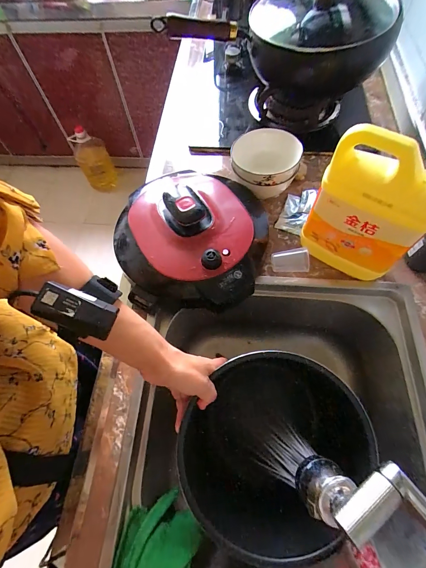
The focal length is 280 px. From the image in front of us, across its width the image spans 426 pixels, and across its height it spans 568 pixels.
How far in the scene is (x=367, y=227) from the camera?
38.1cm

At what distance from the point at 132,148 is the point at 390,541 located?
1770 millimetres

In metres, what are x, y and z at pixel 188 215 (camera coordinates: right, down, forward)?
(-0.037, -0.106, 0.438)

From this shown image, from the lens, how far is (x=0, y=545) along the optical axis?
22.9 centimetres

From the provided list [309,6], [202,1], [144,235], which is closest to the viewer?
[144,235]

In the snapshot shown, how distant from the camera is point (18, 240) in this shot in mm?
258

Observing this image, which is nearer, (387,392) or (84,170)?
(387,392)

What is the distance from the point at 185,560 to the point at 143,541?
54 mm

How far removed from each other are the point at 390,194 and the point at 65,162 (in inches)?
69.44

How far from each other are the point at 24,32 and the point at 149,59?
500 mm

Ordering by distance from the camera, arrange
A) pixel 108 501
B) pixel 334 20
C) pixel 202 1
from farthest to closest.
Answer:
pixel 202 1 → pixel 334 20 → pixel 108 501

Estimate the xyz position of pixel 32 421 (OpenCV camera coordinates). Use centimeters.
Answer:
(-18.8, 14.3, 29.6)

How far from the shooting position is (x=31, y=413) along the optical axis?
297 millimetres

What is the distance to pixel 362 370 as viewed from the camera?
1.692ft

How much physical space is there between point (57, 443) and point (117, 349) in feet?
0.469

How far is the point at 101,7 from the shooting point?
39.81 inches

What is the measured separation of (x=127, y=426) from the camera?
1.295 feet

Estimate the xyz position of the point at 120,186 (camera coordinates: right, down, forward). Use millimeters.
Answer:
(-563, -593, 1726)

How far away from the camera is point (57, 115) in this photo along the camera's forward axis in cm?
139.7

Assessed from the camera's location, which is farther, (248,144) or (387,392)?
(248,144)

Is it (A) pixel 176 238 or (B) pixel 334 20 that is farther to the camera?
(B) pixel 334 20

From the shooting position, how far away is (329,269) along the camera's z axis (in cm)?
50.5

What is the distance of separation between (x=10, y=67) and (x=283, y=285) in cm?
155.7
